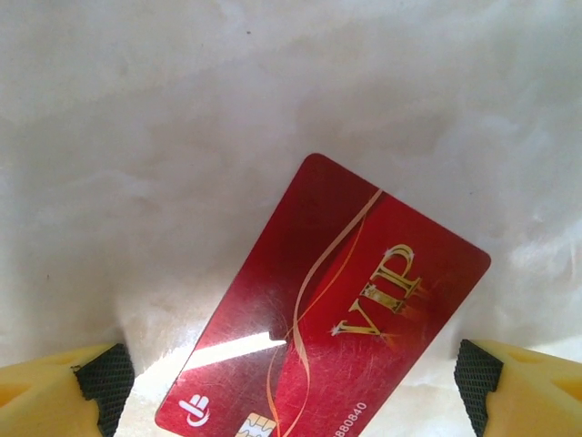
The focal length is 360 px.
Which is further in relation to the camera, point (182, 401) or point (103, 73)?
point (182, 401)

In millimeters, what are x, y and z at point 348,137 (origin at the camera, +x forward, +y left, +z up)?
(79, -13, 19)

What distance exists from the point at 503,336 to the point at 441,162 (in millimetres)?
53

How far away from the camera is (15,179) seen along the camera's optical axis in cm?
7.7

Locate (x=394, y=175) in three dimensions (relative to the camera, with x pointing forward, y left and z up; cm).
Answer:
(8.2, -2.4, 1.1)

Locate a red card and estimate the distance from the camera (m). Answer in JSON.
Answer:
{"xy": [336, 310], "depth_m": 0.091}

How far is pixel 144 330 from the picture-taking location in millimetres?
90

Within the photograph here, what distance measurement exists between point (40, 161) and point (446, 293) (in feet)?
0.329

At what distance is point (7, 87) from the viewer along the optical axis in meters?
0.072

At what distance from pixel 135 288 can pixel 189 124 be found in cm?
4.1

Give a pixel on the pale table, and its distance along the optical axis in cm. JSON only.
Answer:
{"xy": [137, 109], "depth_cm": 7.5}

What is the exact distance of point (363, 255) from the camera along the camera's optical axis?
0.286 feet

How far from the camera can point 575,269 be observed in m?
0.092

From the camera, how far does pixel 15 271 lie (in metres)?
0.083

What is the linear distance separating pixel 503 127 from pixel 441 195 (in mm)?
20

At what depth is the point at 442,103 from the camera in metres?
0.078

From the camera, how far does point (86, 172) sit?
78mm

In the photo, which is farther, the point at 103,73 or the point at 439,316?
the point at 439,316
